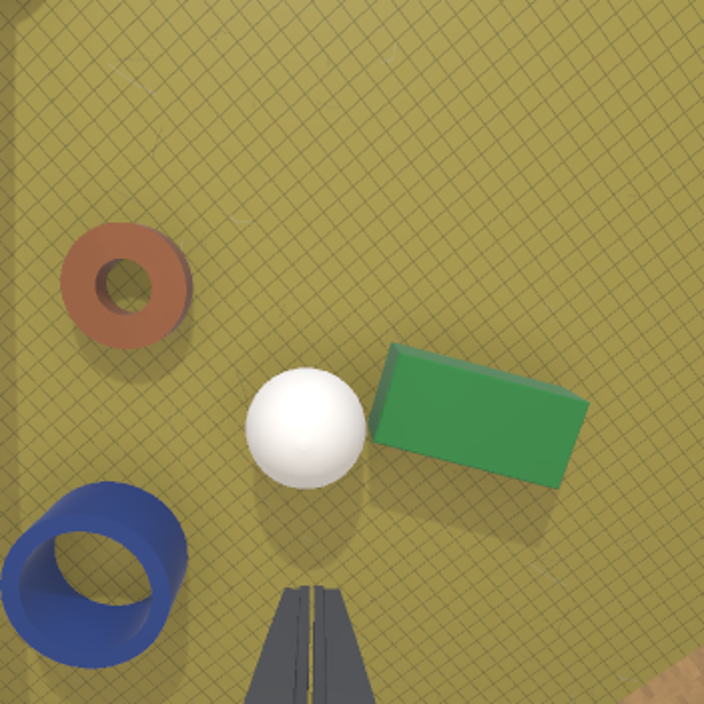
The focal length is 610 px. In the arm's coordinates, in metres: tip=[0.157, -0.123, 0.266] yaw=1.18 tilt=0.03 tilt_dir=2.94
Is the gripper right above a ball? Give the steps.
Ball: pixel (305, 428)
Where the gripper would land: (318, 381)
Gap right in the picture ≈ -0.006 m
Gap up in the picture ≈ -0.021 m
Picture right, in the arm's axes = (cos(yaw), sin(yaw)) = (cos(1.18), sin(1.18)) = (0.381, 0.925)
Picture up, in the arm's axes = (-sin(yaw), cos(yaw)) = (-0.925, 0.381)
Move = gap right · picture right + gap up · picture up = -0.006 · (0.381, 0.925) + (-0.021) · (-0.925, 0.381) = (0.017, -0.014) m
Goal = tip + move = (0.157, -0.123) + (0.017, -0.014) = (0.174, -0.137) m
Length of the move = √(0.017² + (-0.014)²) = 0.022 m
Lined up (within 0.02 m)? 0.022 ≥ 0.02, so no
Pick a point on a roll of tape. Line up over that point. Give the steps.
Roll of tape: pixel (95, 293)
Where the gripper would land: (318, 381)
Gap right in the picture ≈ -0.127 m
Gap up in the picture ≈ 0.042 m
Picture right, in the arm's axes = (cos(yaw), sin(yaw)) = (cos(1.18), sin(1.18)) = (0.381, 0.925)
Picture up, in the arm's axes = (-sin(yaw), cos(yaw)) = (-0.925, 0.381)
Move = gap right · picture right + gap up · picture up = -0.127 · (0.381, 0.925) + 0.042 · (-0.925, 0.381) = (-0.087, -0.101) m
Goal = tip + move = (0.157, -0.123) + (-0.087, -0.101) = (0.070, -0.224) m
Length of the move = √((-0.087)² + (-0.101)²) = 0.133 m
Lined up before the move (within 0.02 m)? 0.133 ≥ 0.02, so no
